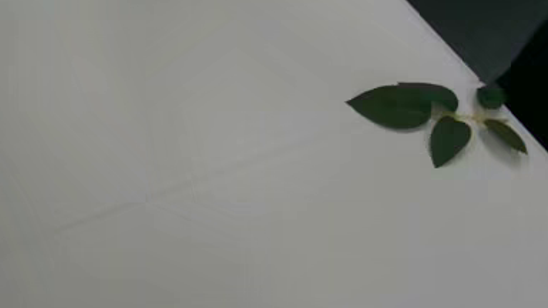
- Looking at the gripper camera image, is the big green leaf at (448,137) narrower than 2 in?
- yes
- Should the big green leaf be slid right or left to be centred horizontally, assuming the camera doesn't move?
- left
